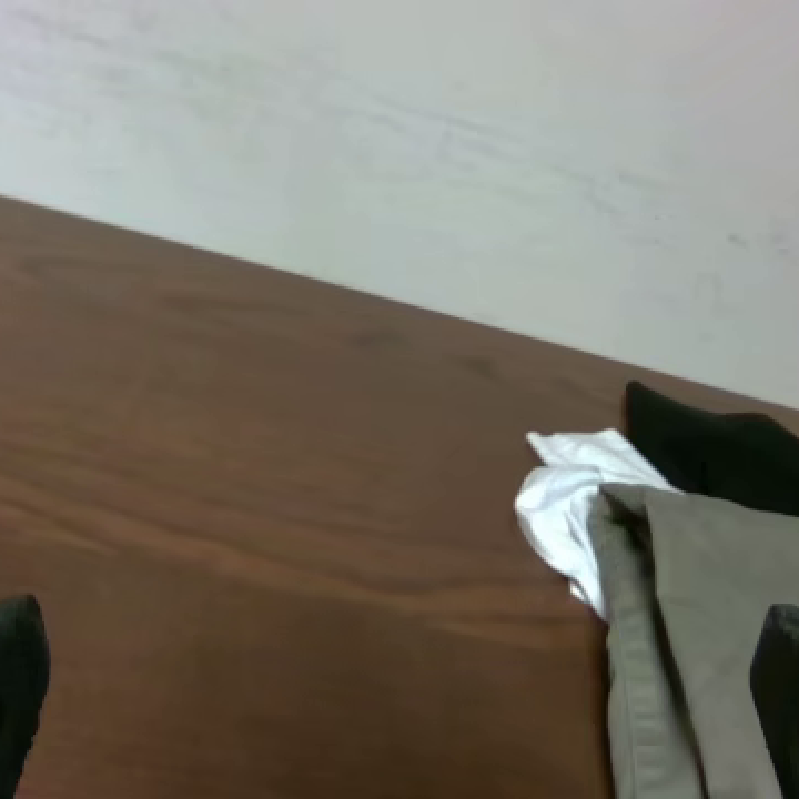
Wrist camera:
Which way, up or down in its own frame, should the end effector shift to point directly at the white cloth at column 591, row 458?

Down

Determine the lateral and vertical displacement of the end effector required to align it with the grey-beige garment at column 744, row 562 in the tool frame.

15.7 cm right; 13.5 cm down

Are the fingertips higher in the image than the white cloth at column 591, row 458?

No

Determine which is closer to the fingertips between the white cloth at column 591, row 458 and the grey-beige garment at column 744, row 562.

The grey-beige garment

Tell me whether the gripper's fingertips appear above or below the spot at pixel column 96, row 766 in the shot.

Above

